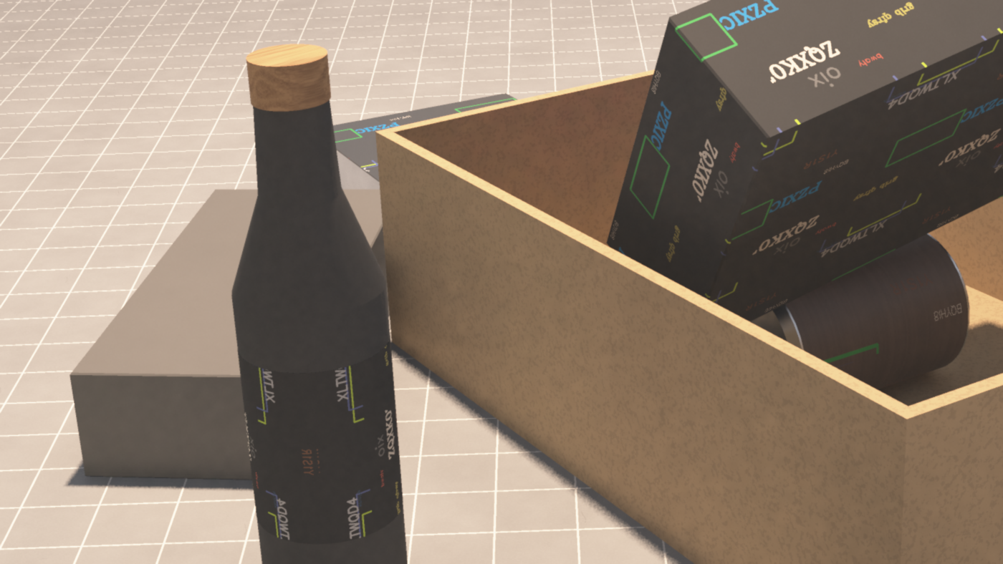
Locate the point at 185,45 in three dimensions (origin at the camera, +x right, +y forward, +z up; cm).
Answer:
(-27.4, 158.0, 20.5)

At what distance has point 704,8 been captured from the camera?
0.724m

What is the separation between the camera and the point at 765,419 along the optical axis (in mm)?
697

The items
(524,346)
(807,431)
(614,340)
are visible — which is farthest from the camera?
(524,346)

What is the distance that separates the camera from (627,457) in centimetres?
79.7

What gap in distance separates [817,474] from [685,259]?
0.142 m

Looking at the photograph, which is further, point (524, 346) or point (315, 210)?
point (524, 346)

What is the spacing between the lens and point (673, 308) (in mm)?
736

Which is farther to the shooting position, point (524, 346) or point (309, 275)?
point (524, 346)

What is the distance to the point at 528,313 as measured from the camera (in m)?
0.845

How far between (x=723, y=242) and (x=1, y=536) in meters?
0.348

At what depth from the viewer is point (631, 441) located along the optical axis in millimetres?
790

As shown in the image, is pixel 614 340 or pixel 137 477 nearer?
pixel 614 340

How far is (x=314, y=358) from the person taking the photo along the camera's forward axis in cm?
68.9

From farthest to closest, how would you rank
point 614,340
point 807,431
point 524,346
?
point 524,346
point 614,340
point 807,431

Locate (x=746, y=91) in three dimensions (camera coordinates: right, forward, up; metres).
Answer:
(0.094, 0.702, 0.074)

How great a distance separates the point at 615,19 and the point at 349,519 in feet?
3.103

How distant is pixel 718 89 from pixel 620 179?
1.052 feet

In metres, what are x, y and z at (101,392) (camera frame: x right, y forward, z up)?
(-0.185, 0.845, -0.051)

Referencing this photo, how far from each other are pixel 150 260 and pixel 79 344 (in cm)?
12.3

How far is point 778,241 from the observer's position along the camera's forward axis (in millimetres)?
776

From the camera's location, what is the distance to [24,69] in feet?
5.027

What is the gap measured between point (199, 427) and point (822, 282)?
296 mm
